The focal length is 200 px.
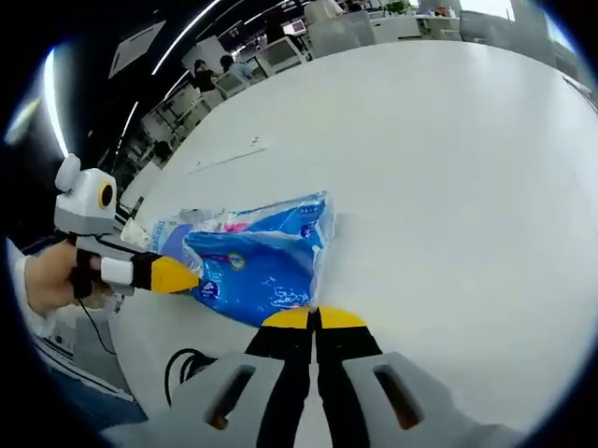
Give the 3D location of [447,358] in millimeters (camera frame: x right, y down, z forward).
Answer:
(83, 87, 74)

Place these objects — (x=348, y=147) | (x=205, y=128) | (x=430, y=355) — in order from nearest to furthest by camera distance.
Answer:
(x=430, y=355) → (x=348, y=147) → (x=205, y=128)

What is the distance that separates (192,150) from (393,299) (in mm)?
700

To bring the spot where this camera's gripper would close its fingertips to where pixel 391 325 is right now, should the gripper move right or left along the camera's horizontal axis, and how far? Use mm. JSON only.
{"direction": "right", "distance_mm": 40}

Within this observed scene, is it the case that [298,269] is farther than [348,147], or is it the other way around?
[348,147]

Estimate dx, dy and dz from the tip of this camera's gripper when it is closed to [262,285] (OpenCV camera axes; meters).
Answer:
(-0.048, -0.004, 0.013)

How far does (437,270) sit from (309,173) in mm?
161

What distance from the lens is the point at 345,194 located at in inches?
7.02

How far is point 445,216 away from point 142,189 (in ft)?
7.966

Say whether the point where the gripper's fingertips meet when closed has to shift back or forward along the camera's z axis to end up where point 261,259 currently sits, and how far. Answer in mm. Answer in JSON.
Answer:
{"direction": "forward", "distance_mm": 20}

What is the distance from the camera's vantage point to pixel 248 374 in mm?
49

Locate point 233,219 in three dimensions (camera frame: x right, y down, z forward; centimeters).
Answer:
(-7.5, 0.3, 18.1)

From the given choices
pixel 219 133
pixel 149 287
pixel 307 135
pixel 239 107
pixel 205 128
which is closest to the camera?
pixel 149 287

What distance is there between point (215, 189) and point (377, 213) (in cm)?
26.4

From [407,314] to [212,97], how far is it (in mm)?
3931

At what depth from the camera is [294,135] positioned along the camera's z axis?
0.916ft

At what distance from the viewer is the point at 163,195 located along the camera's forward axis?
18.49 inches

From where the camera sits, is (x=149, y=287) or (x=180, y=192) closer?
(x=149, y=287)

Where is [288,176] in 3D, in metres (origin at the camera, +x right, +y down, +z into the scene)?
(-0.026, -0.047, 0.228)

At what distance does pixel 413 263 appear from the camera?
120 millimetres

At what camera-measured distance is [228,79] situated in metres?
2.177

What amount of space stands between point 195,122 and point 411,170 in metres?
5.012

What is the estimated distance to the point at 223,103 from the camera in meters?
0.882

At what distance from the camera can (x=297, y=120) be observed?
30.6 cm

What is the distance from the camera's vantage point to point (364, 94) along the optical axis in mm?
271

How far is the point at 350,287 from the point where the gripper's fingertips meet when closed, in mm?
18

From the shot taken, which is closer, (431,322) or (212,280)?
(431,322)
